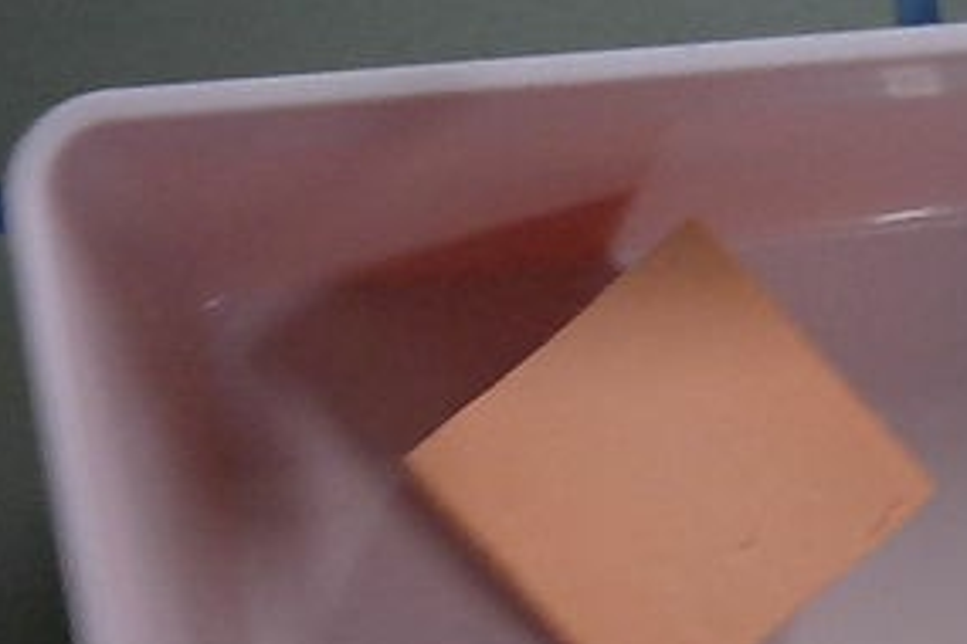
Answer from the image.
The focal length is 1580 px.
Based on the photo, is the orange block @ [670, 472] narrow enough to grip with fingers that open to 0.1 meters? Yes
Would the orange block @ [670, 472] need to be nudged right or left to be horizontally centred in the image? left
